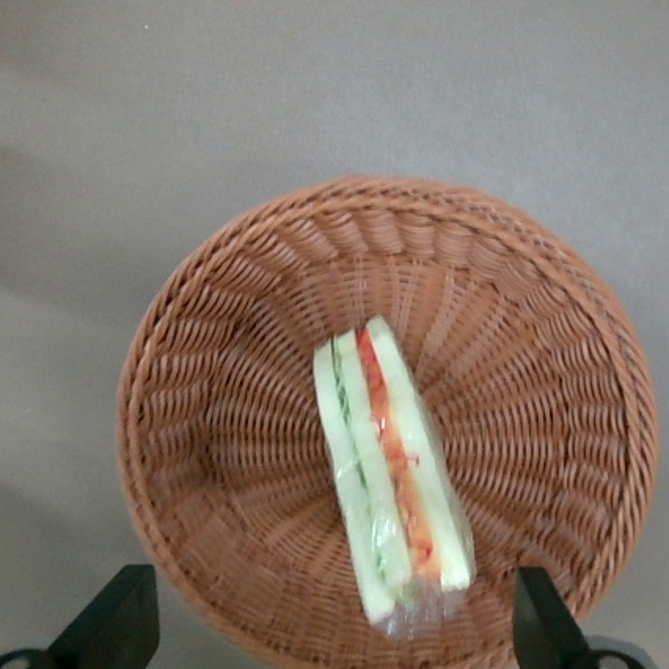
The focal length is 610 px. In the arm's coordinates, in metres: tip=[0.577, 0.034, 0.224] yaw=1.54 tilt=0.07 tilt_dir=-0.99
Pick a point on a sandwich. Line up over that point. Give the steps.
Sandwich: pixel (390, 468)
Spot straight below the gripper: (376, 428)
Error right in the image ≈ 0.007 m
Error up in the image ≈ -0.016 m
Image right, in the arm's axes = (cos(yaw), sin(yaw)) = (cos(1.54), sin(1.54)) = (0.031, 1.000)
Image up, in the arm's axes = (-sin(yaw), cos(yaw)) = (-1.000, 0.031)
Move = error right * image right + error up * image up = 0.007 * (0.031, 1.000) + (-0.016) * (-1.000, 0.031) = (0.016, 0.007) m
New position = tip + move = (0.577, 0.034) + (0.016, 0.007) = (0.593, 0.041) m
Distance to move = sqrt(0.016^2 + 0.007^2) = 0.017 m
Lined up already (within 0.02 m)? 0.017 < 0.02, so yes
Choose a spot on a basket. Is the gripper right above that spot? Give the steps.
Basket: pixel (226, 468)
Spot straight below the gripper: (376, 428)
Error right in the image ≈ -0.099 m
Error up in the image ≈ -0.046 m
Image right, in the arm's axes = (cos(yaw), sin(yaw)) = (cos(1.54), sin(1.54)) = (0.031, 1.000)
Image up, in the arm's axes = (-sin(yaw), cos(yaw)) = (-1.000, 0.031)
Move = error right * image right + error up * image up = -0.099 * (0.031, 1.000) + (-0.046) * (-1.000, 0.031) = (0.043, -0.100) m
New position = tip + move = (0.577, 0.034) + (0.043, -0.100) = (0.620, -0.066) m
Distance to move = sqrt(0.043^2 + (-0.100)^2) = 0.109 m
Lined up (within 0.02 m)? 0.109 >= 0.02, so no
